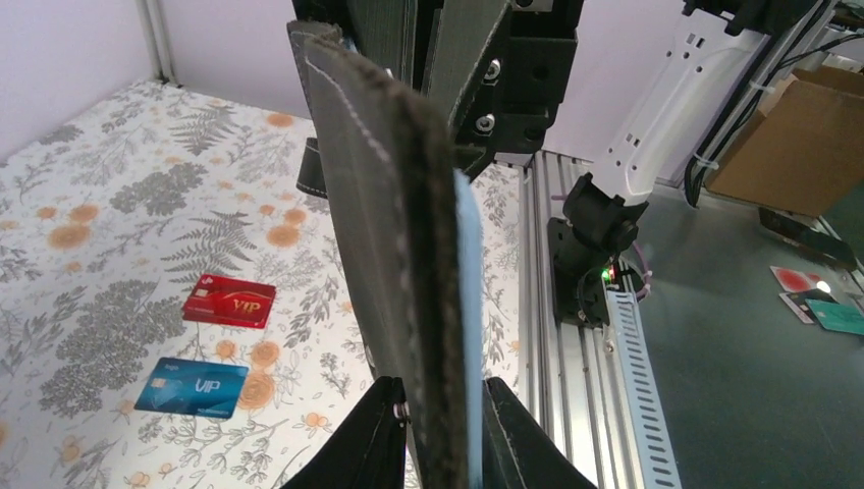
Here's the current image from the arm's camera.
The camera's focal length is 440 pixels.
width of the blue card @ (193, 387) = 5.1 cm
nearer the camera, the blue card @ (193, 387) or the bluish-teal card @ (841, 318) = the blue card
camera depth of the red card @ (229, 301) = 48.7 cm
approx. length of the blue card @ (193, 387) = 8.4 cm
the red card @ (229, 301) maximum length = 8.8 cm
